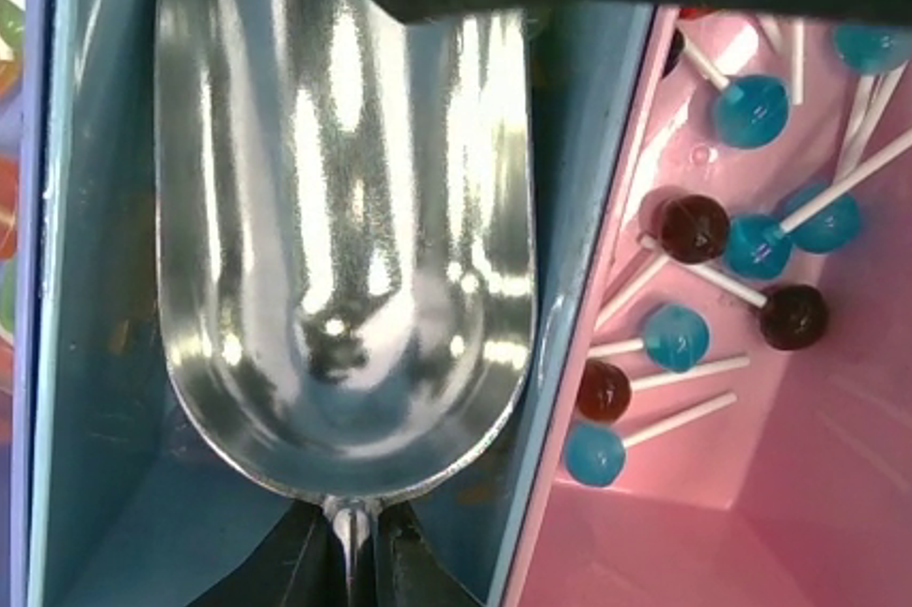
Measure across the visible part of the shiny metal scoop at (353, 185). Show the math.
Real size ≈ 5.5 cm
Opposite edges: (159, 188), (529, 183)
Size in the image = √((529 - 159)² + (188 - 183)²) = 370 px
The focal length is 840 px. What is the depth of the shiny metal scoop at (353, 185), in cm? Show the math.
Depth = focal length × real size / size in the image = 840 × 5.5 / 370 = 12.5 cm
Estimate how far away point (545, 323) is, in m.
0.119
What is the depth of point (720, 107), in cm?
16.8
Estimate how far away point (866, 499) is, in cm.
15.5
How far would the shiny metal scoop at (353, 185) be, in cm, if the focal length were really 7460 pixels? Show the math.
Depth = focal length × real size / size in the image = 7460 × 5.5 / 370 = 110.9 cm
